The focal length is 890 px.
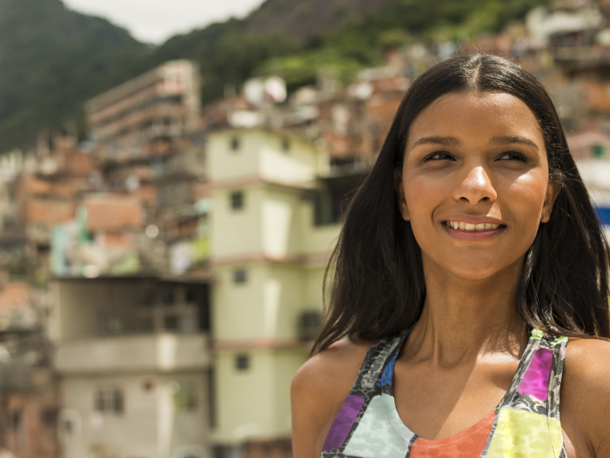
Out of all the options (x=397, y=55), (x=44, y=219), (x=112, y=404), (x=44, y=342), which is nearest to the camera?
(x=112, y=404)

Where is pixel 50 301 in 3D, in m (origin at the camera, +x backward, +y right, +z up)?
(-31.38, -9.07, -2.58)

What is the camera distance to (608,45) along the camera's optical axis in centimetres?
4829

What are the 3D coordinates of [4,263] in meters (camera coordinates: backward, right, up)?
(-51.31, -17.54, -2.03)

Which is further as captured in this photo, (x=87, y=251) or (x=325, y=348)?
(x=87, y=251)

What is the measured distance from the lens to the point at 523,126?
208 cm

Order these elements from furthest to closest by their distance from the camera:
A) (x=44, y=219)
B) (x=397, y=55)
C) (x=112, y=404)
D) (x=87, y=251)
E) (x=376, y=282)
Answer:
(x=397, y=55)
(x=44, y=219)
(x=87, y=251)
(x=112, y=404)
(x=376, y=282)

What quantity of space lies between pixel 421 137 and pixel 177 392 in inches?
993

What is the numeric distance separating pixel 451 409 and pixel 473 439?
15cm

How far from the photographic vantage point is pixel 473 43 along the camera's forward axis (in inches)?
101

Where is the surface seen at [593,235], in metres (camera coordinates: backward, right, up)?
(-2.31, 0.73, -0.02)

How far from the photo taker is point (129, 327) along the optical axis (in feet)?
93.5

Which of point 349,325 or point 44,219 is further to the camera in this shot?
point 44,219

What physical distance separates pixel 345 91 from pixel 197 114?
17.7 metres

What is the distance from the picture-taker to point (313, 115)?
55.4 m

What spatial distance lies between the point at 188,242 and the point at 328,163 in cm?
670

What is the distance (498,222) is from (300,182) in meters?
26.6

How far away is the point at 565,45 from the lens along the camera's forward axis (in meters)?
49.7

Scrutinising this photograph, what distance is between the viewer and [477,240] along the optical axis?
80.3 inches

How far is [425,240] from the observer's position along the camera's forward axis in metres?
2.12

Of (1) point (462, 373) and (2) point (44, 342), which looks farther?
(2) point (44, 342)

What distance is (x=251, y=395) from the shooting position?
86.5 ft

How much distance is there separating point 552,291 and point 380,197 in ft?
1.65
